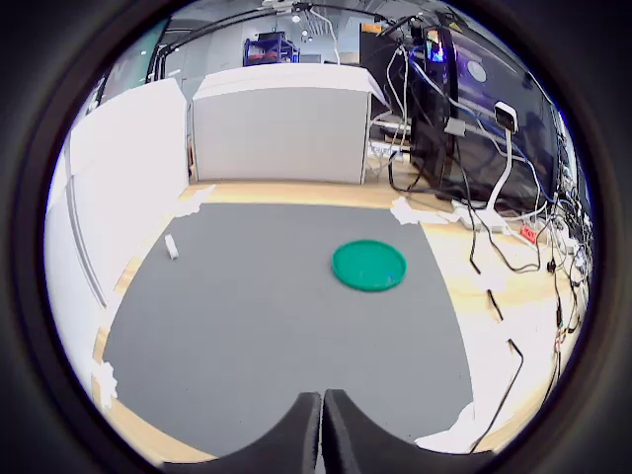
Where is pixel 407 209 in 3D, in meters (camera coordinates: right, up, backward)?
(0.143, 0.057, -0.434)

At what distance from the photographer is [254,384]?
0.193 metres

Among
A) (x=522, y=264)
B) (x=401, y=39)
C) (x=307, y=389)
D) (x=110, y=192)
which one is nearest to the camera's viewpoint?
(x=307, y=389)

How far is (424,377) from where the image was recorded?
0.643 ft

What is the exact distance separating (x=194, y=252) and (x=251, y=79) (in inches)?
12.91

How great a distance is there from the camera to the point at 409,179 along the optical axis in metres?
0.549

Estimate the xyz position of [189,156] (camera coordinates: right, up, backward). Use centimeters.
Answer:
(-29.4, 20.1, -53.5)

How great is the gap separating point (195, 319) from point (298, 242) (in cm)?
16.7

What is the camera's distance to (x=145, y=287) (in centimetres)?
27.1

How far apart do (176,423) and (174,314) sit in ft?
0.443

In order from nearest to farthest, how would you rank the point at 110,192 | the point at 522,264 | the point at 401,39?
the point at 110,192 → the point at 522,264 → the point at 401,39

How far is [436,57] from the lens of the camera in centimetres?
33.7

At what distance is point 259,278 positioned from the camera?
29.8cm

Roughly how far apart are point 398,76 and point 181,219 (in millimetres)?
526

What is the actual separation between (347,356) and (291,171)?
1.224ft

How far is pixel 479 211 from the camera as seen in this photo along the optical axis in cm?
41.2

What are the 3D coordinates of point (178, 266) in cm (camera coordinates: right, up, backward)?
(-17.6, -2.6, -30.7)

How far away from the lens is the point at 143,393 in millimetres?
153

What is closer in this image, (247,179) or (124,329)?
(124,329)

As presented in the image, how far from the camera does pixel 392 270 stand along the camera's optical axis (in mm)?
309

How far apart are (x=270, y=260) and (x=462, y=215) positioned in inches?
12.54

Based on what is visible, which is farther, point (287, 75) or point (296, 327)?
point (287, 75)

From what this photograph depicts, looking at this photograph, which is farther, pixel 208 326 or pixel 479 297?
pixel 479 297
